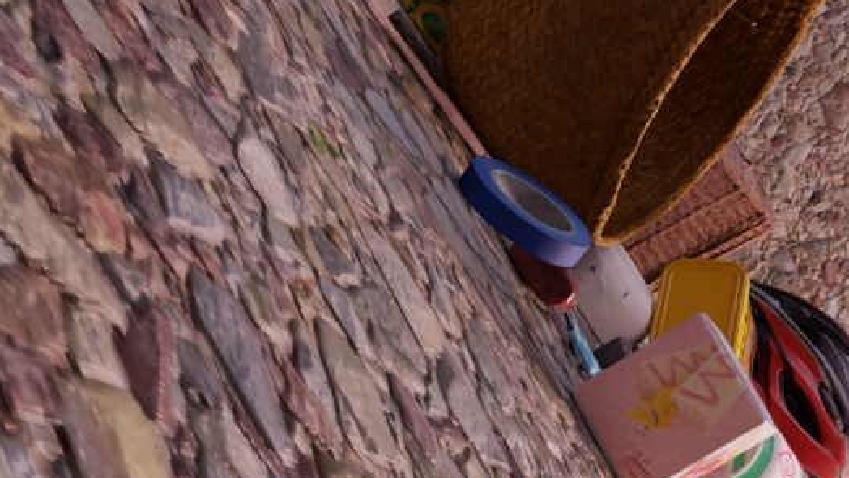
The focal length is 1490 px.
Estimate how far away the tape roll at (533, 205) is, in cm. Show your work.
Endpoints: (467, 166), (581, 257)
Real size: about 9.3 cm
Size in the image = sqrt((581 - 467)^2 + (257 - 166)^2) = 146 px
Depth = focal length * real size / size in the image = 1490 * 9.3 / 146 = 94.9 cm
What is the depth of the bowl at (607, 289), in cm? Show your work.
Endpoints: (610, 245), (610, 342)
Real size: about 8.0 cm
Size in the image = 342 - 245 = 97 px
Depth = focal length * real size / size in the image = 1490 * 8.0 / 97 = 122.9 cm
